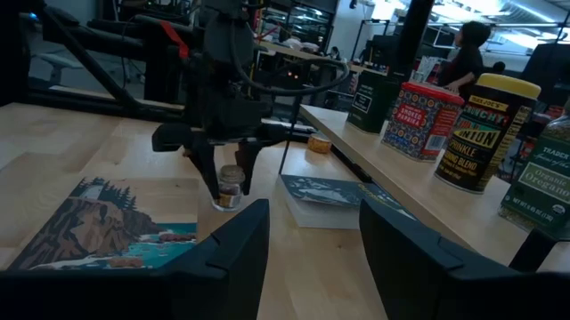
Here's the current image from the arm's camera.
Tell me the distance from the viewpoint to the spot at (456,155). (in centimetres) It's 28.2 centimetres away.
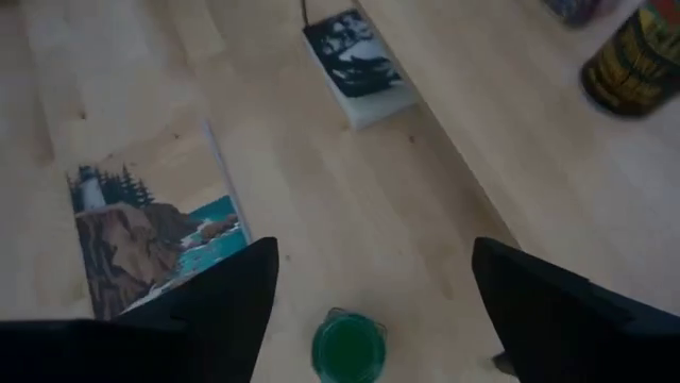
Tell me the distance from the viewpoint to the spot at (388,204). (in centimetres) It's 34.4 centimetres away.
